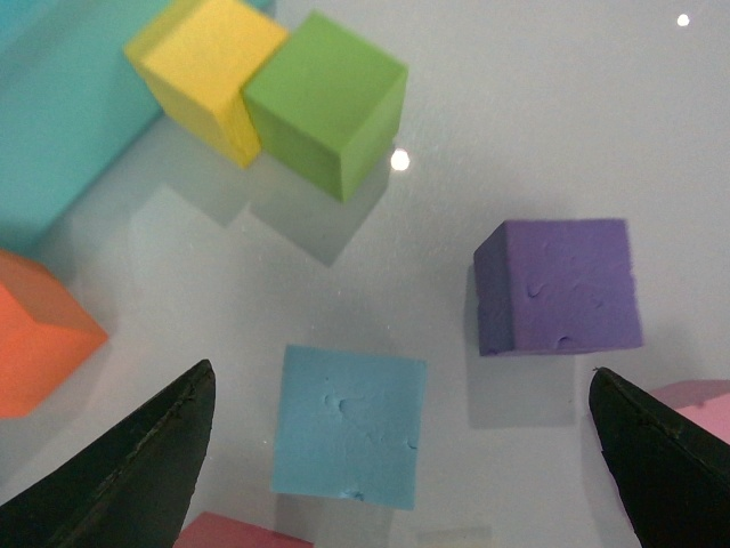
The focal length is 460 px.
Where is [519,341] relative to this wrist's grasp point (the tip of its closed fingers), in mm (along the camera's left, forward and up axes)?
(-56, 86, -3)

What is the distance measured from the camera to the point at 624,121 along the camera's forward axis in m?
0.267

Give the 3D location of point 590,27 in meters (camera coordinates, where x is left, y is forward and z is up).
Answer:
(-0.142, 0.283, 0.158)

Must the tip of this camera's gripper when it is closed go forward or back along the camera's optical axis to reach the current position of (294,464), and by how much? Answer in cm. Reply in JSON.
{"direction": "forward", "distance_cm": 6.6}

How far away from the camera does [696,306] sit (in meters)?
0.238

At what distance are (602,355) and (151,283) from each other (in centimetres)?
24.1

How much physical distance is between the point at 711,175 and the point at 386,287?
0.201 m

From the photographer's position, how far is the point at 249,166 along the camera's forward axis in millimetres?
256

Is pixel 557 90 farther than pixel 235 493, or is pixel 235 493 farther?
pixel 557 90

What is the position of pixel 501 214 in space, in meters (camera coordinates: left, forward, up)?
(-0.076, 0.253, 0.036)

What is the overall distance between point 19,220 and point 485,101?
25.9 cm

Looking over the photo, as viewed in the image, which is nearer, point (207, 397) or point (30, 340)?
point (207, 397)

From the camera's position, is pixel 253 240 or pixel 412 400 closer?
pixel 412 400

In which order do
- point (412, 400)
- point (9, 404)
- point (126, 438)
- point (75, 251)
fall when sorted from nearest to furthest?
1. point (126, 438)
2. point (412, 400)
3. point (9, 404)
4. point (75, 251)

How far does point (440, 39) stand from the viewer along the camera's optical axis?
0.278 metres

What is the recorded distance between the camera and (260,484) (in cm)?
22.0

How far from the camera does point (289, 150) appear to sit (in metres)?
0.226

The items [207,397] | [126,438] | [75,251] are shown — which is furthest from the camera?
[75,251]

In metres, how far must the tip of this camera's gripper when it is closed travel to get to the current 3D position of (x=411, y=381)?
0.076

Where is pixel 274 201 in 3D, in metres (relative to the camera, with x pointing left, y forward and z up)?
(0.051, 0.253, 0.043)

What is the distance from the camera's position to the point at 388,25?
279 mm

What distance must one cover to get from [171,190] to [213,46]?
8.5 centimetres

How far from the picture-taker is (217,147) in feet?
0.811

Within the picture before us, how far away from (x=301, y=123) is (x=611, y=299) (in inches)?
5.89

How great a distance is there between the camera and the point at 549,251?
191 mm

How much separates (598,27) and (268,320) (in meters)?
0.271

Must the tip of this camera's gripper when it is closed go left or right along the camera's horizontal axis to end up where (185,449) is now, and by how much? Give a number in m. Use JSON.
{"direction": "left", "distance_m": 0.042}
